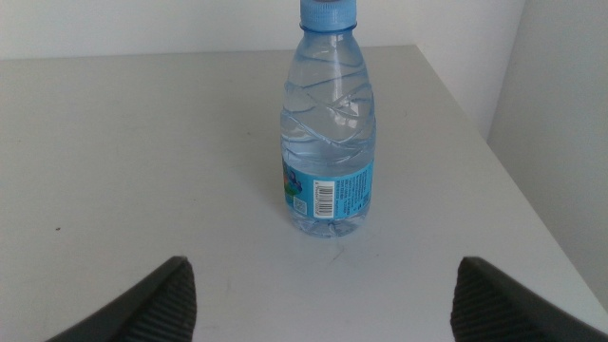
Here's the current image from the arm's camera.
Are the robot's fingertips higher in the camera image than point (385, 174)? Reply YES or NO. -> NO
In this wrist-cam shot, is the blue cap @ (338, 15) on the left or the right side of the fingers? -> right
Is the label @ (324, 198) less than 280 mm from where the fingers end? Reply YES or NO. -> YES
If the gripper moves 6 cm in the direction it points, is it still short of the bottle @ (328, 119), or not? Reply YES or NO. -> YES
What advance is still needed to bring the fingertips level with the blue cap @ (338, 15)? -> roughly 5.7 in
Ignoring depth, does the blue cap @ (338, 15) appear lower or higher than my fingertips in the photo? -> higher
